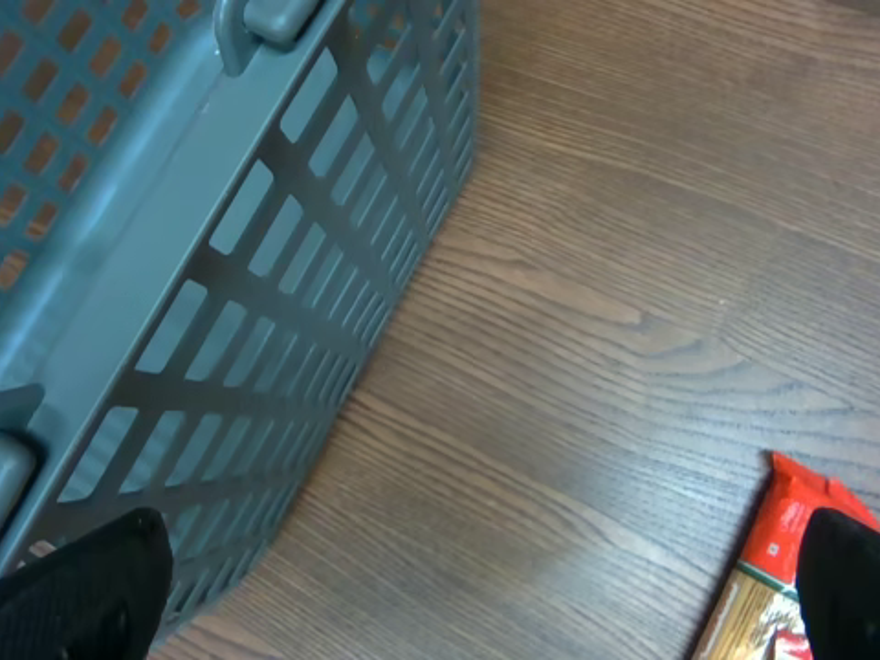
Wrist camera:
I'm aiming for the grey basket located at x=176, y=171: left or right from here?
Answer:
left
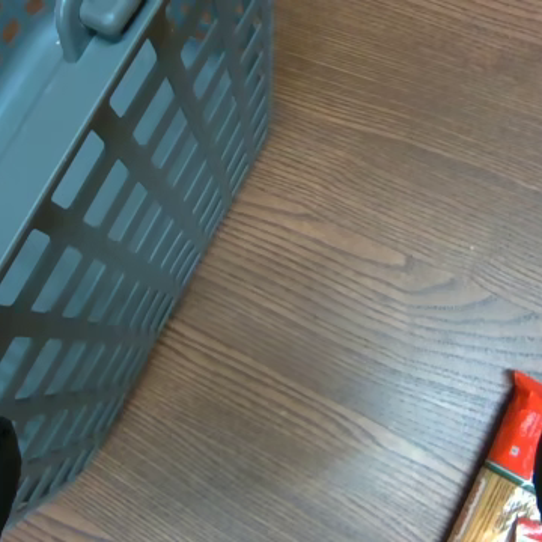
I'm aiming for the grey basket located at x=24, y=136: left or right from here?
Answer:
left
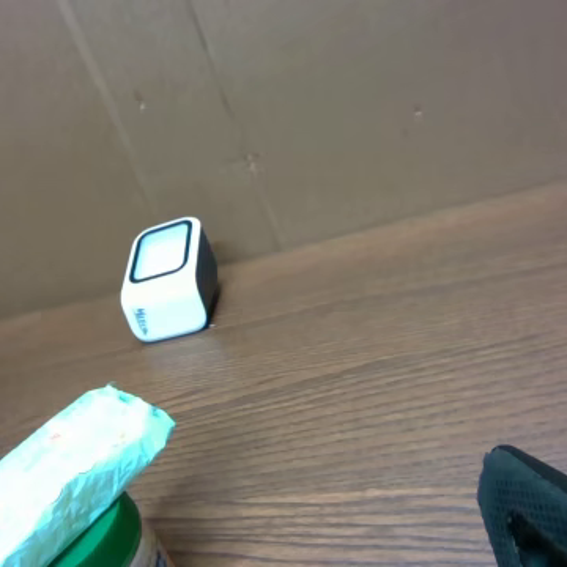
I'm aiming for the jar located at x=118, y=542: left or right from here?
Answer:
left
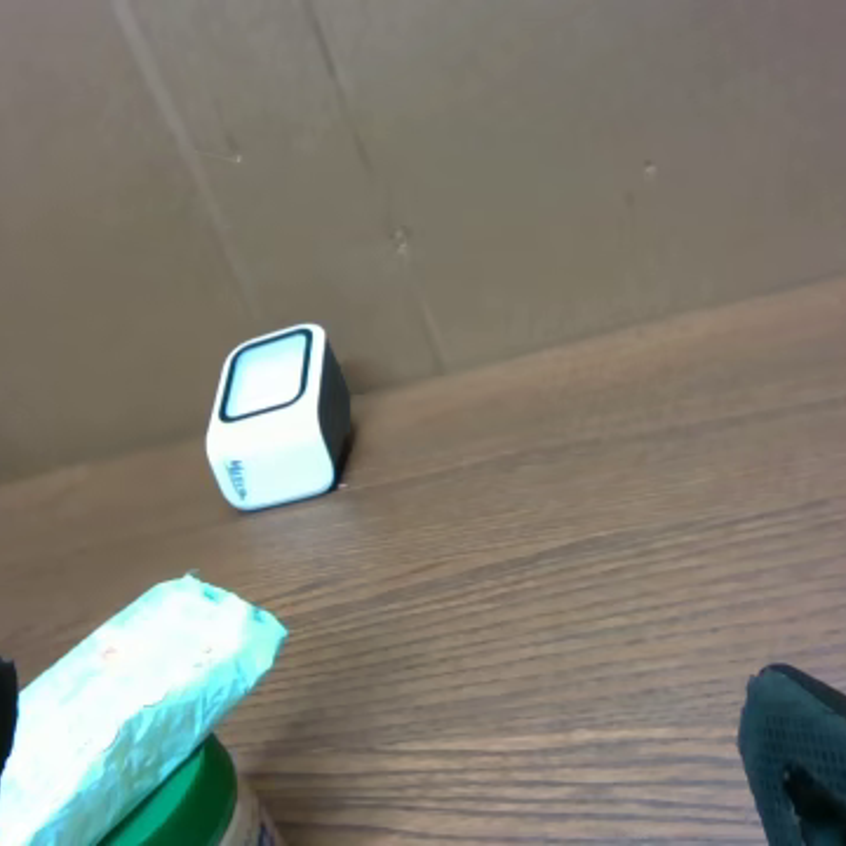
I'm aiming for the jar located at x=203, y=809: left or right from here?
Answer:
left
